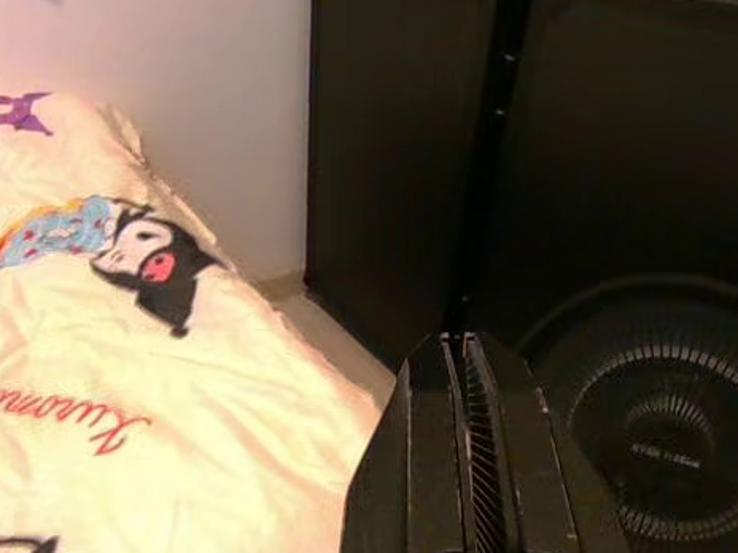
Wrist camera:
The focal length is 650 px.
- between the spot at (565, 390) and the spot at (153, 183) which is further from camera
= spot at (153, 183)
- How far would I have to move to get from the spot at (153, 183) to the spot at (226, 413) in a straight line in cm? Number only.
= 43.5
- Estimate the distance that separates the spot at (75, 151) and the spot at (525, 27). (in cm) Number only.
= 61.6
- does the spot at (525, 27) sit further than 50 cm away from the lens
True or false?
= True
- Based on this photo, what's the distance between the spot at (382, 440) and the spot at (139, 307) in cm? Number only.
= 59.4
